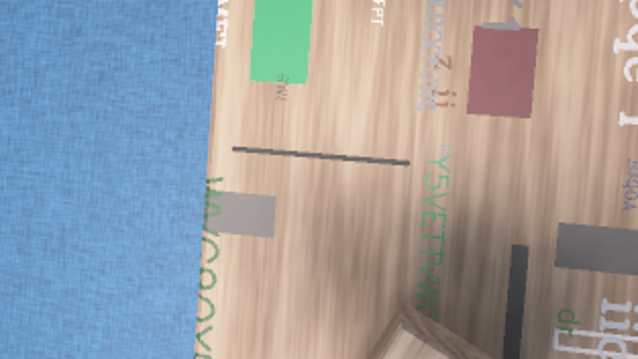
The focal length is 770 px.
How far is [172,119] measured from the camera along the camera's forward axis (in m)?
1.05

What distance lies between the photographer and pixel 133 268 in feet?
3.53

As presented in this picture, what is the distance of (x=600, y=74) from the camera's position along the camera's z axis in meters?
0.24

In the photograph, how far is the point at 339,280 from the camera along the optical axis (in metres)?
0.26
